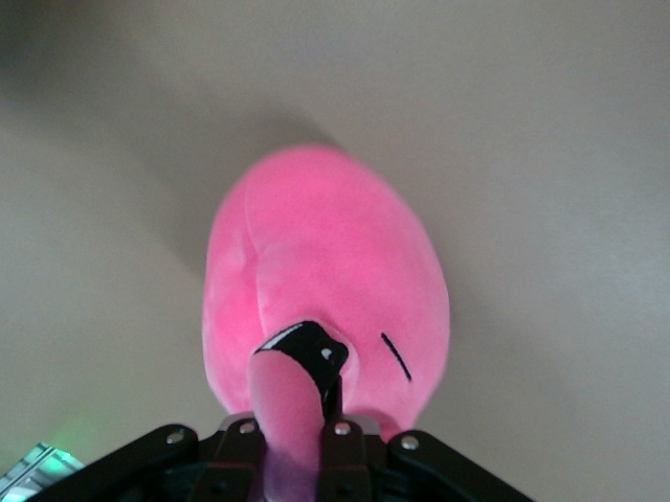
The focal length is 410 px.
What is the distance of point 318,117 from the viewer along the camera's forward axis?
291 millimetres

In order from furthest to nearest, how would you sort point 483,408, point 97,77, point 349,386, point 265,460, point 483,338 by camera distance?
point 483,408 > point 483,338 > point 97,77 > point 349,386 > point 265,460

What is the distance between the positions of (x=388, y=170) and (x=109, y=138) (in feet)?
0.710

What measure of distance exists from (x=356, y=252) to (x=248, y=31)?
0.177 m

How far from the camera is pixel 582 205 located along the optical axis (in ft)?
0.974

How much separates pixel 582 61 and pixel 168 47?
0.923 feet

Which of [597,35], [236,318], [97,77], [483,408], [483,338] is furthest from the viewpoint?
[483,408]

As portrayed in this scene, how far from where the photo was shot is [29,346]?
39.4cm

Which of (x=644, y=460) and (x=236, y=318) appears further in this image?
(x=644, y=460)

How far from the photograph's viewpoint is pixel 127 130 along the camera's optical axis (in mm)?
307

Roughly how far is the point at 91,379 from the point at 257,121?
31.1 centimetres

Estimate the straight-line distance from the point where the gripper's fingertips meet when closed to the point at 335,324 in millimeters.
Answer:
34

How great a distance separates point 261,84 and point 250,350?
0.630 ft

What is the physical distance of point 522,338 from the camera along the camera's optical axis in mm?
342

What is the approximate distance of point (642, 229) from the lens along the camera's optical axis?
30.0 centimetres

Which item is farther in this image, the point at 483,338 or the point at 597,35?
the point at 483,338

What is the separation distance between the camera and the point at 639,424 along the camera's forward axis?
0.364 meters

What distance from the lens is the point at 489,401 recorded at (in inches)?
14.52

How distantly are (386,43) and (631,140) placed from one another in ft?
0.598

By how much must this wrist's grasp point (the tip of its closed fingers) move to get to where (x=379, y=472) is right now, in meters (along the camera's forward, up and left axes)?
(-0.057, 0.002, -0.022)

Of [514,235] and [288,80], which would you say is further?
[514,235]

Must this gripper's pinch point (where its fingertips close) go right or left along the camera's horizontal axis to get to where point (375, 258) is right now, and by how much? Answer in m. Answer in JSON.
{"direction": "right", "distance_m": 0.031}

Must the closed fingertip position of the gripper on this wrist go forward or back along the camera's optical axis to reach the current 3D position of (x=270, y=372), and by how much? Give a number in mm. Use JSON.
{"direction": "back", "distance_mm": 32}

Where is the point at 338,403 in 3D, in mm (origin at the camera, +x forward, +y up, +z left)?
(138, -52, 0)

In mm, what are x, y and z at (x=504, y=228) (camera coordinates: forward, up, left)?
(309, 18, -127)

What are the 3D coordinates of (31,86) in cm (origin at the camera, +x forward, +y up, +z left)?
(30.1, 12.5, 22.9)

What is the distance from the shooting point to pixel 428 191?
0.304 meters
